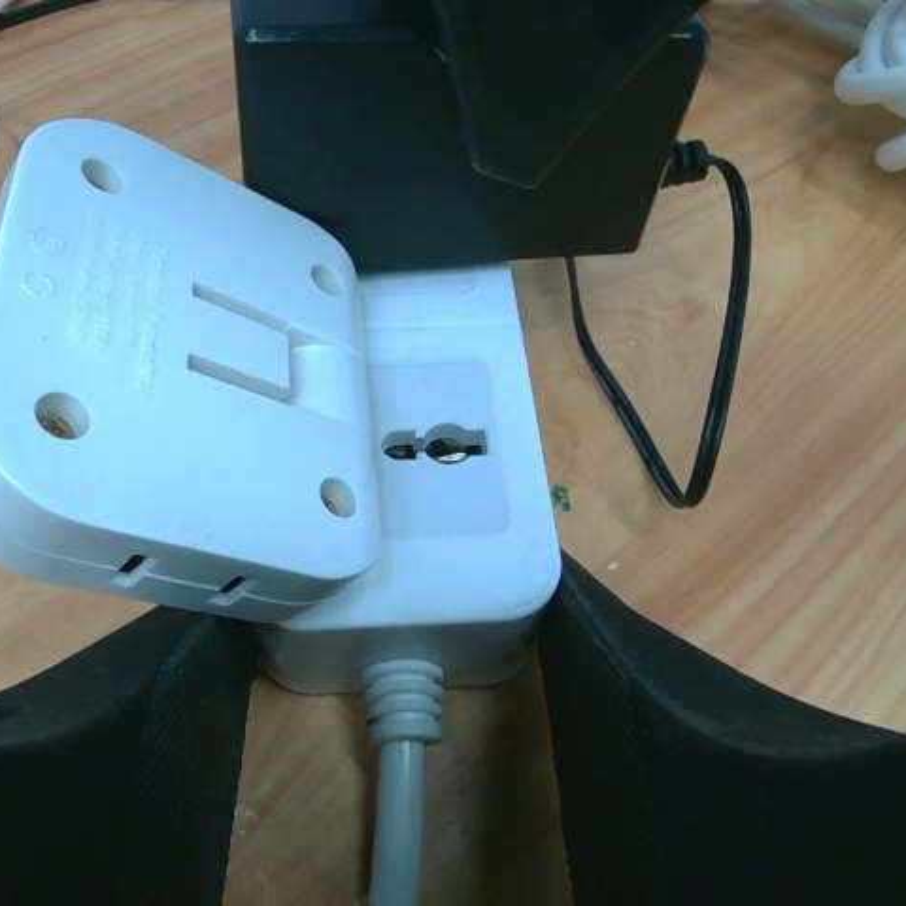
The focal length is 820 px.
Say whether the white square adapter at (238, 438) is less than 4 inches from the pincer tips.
yes
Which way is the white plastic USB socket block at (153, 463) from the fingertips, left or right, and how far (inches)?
left: 1.1
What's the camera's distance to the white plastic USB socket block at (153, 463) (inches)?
3.6
